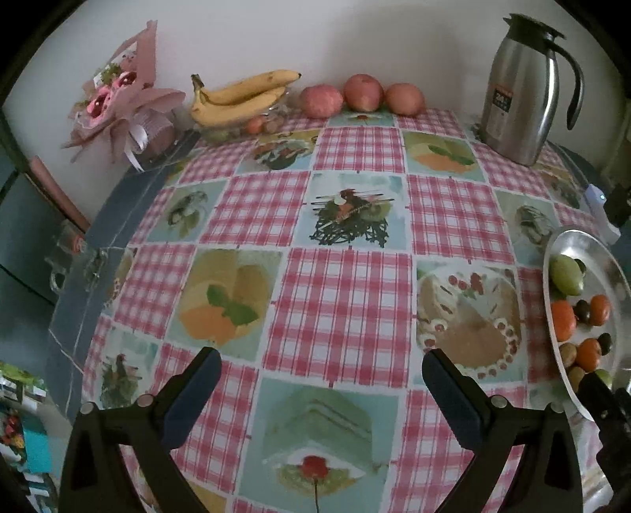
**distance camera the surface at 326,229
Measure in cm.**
About 25.7 centimetres.

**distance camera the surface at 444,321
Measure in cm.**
About 19.2 centimetres.

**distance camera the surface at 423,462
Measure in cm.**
About 13.7 centimetres.

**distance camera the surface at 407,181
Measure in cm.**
About 27.3 centimetres.

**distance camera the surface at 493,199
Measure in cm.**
About 24.4 centimetres.

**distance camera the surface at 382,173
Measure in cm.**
About 28.6 centimetres.

